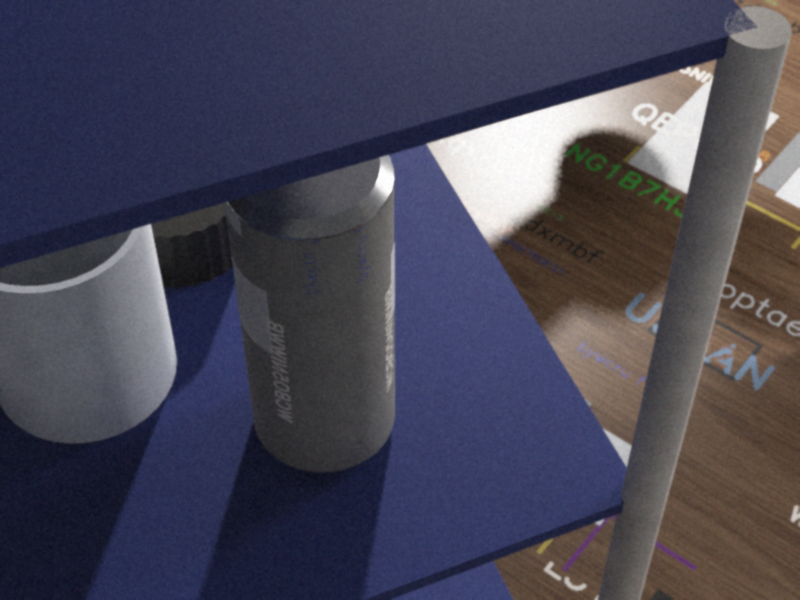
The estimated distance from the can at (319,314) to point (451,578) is 32.3 centimeters.
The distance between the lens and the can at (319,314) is 44.8 centimeters.
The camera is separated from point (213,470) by 52.3 centimeters.
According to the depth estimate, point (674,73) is 100.0 centimeters from the camera.
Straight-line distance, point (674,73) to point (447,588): 44.3 centimeters.
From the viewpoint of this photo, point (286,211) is 42.2 centimeters away.
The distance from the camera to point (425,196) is 61.3 centimeters.
